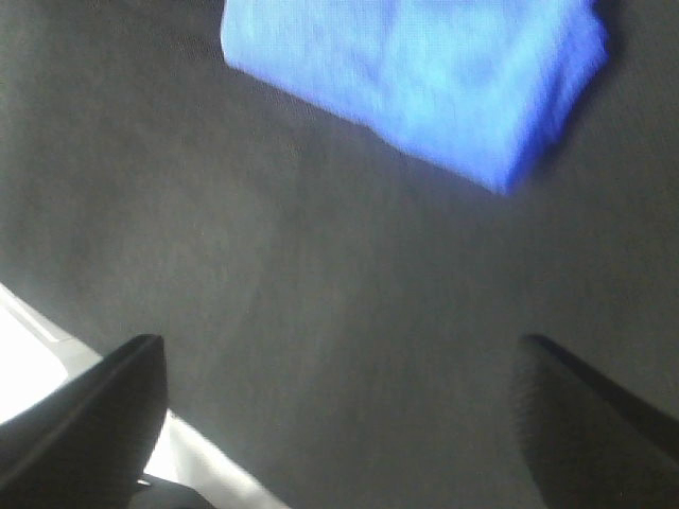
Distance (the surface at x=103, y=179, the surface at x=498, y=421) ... 0.30 meters
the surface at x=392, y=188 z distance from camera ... 0.28 meters
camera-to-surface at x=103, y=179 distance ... 0.37 meters
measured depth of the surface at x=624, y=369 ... 0.24 meters
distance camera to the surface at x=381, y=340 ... 0.29 meters
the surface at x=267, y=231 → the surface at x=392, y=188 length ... 0.08 meters
